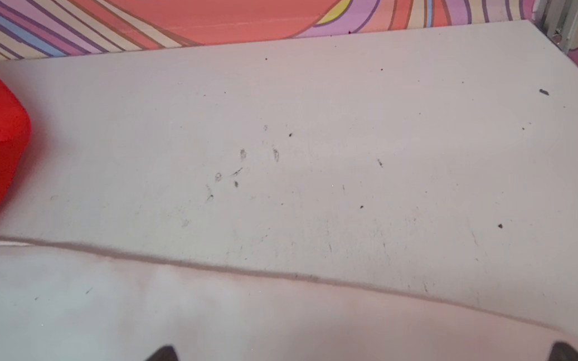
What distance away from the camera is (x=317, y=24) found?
1.362 feet

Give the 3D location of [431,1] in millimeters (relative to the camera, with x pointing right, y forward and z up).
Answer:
(161, 390, 190)

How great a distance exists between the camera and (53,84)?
371 mm

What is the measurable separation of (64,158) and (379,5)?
0.318 meters

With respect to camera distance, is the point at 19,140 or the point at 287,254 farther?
the point at 19,140

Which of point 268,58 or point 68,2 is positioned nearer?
point 268,58

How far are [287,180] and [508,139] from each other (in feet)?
0.543

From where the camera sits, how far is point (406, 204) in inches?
8.96

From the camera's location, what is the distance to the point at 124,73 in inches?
14.65

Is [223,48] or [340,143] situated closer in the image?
[340,143]

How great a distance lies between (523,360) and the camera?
0.159m

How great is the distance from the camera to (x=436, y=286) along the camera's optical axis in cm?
18.9

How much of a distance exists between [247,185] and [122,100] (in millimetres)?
151

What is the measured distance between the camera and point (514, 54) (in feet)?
1.074

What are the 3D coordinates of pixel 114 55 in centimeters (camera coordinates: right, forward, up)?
(-16.0, 39.8, 11.4)

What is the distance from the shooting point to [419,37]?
36.6 centimetres

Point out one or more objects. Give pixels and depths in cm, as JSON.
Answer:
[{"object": "white sleeve", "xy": [24, 338], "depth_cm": 20.8}]

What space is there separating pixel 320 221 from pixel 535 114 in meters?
0.195
